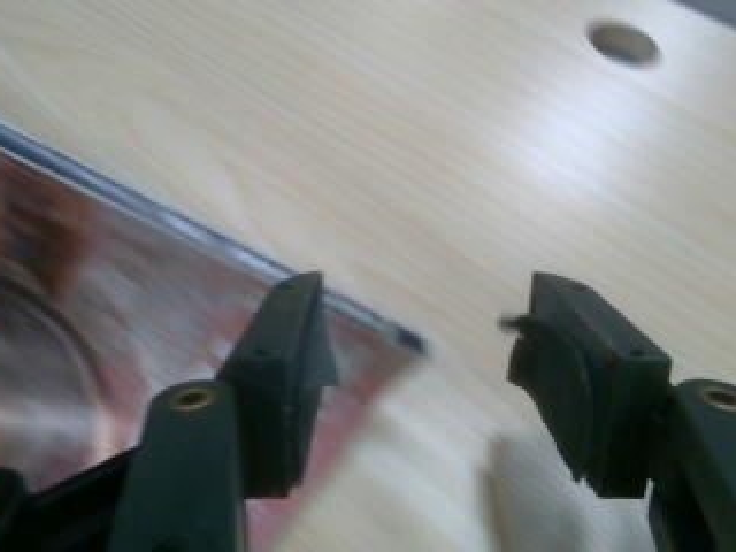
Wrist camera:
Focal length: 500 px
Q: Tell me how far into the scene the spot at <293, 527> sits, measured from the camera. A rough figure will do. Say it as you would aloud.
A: One hundred sixty-five millimetres.
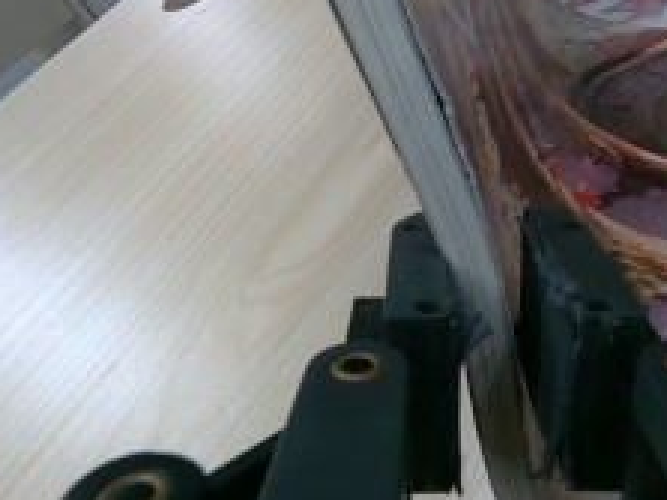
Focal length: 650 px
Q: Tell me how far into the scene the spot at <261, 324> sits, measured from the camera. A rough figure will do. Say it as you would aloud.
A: Two hundred thirty-six millimetres.
